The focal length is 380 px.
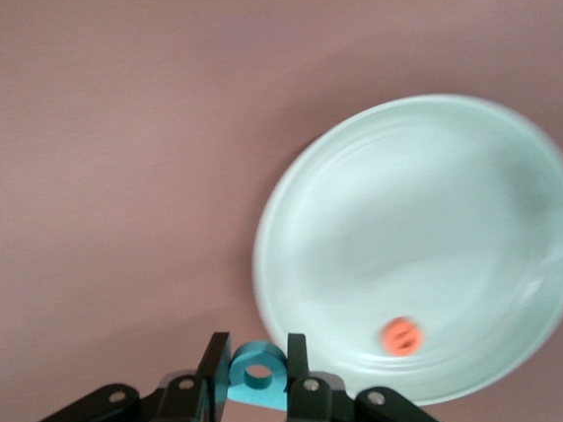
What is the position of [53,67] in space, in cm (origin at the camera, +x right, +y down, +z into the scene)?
(-13.1, -8.3, 22.1)

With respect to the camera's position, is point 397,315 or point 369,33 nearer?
point 369,33

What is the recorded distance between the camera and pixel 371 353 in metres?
0.26

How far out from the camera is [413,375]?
0.26 meters

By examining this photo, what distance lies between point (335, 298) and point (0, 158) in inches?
8.91

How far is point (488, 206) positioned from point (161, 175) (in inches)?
8.16

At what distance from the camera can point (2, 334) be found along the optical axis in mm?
258

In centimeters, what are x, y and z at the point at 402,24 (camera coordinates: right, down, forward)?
(7.0, -10.8, 22.0)

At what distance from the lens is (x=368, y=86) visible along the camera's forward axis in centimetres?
22.7

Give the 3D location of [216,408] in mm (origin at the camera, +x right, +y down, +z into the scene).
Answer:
(-22, 67, 128)

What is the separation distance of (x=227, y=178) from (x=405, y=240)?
0.395ft

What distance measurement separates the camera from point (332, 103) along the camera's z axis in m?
0.23

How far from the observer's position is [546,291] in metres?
0.24

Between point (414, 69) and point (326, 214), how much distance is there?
0.330 feet

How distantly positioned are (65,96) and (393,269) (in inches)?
8.99

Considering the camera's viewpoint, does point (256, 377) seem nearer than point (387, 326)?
Yes

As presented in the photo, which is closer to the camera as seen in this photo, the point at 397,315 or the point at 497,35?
the point at 497,35

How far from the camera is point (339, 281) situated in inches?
9.85

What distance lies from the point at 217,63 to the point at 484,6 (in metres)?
0.16

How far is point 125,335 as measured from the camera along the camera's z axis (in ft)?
0.85

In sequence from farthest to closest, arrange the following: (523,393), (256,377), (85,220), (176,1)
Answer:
(523,393) → (85,220) → (176,1) → (256,377)

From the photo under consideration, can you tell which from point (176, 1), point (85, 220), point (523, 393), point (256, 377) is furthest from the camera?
point (523, 393)

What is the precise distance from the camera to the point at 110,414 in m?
0.10
